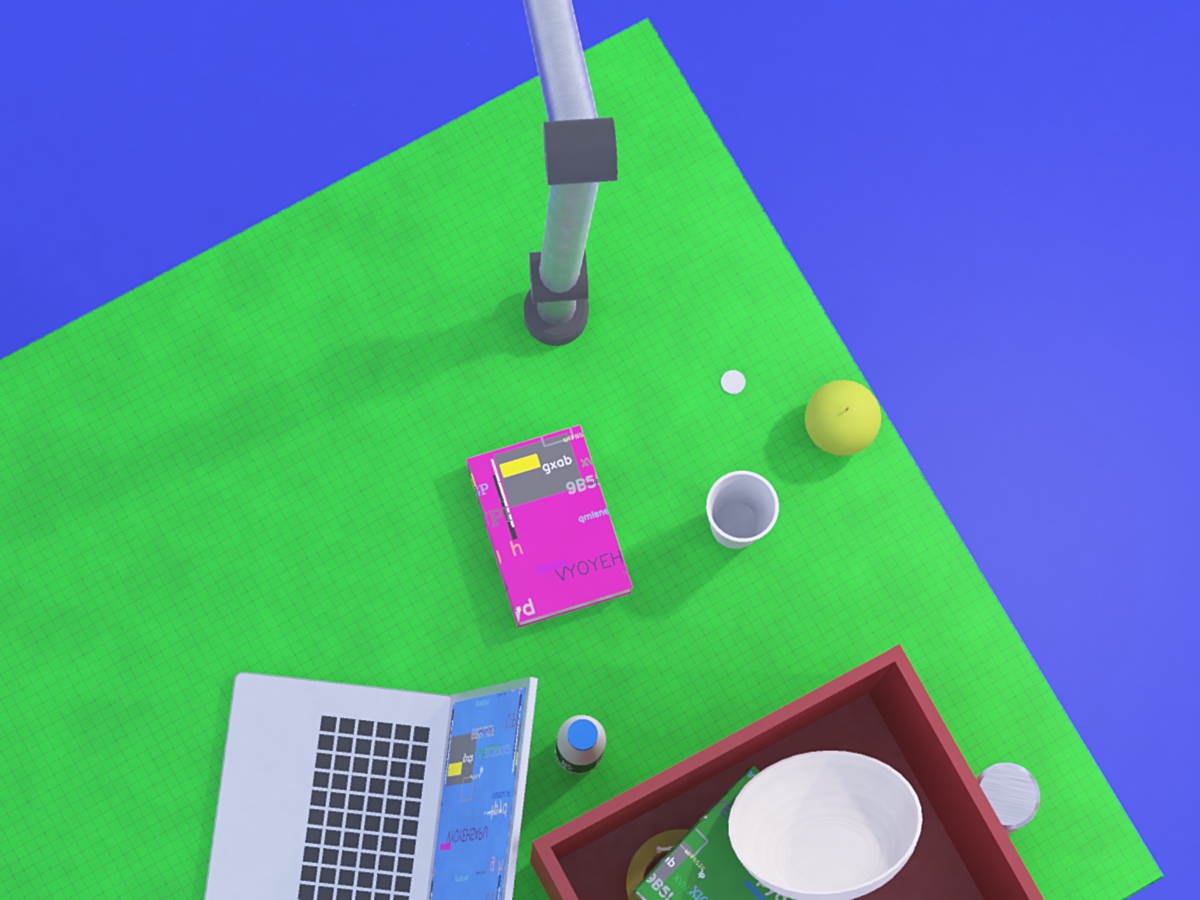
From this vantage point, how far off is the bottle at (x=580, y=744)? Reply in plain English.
The distance from the camera to the bottle at (x=580, y=744) is 3.01 m.

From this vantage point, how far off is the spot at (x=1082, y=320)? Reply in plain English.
The distance from the camera to the spot at (x=1082, y=320) is 4.24 m.

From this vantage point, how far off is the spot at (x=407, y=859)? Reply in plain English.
The distance from the camera to the spot at (x=407, y=859) is 3.10 m.

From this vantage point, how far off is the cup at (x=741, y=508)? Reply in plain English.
The distance from the camera to the cup at (x=741, y=508) is 3.20 m.

